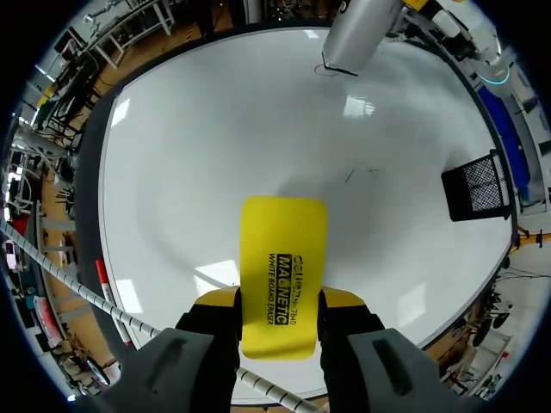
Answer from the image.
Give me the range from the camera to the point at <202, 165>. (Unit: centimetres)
17.8 cm

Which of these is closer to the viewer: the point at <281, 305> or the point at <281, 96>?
the point at <281, 305>

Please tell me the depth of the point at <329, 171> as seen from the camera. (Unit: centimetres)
17.6 cm

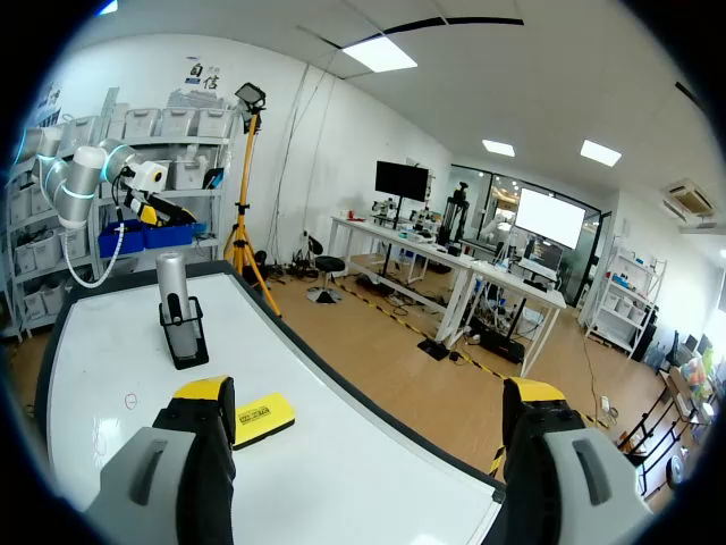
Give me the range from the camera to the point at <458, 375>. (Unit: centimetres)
158.3 cm

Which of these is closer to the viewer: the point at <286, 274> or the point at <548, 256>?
the point at <548, 256>

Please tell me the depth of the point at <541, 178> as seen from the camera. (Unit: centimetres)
414.9 cm

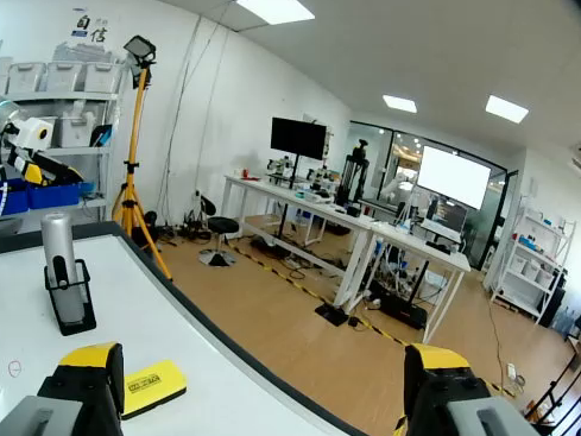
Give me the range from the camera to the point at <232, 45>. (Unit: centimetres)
257.9 cm

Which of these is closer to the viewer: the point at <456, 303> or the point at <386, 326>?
the point at <386, 326>

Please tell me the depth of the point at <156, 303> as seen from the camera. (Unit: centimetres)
41.0 cm

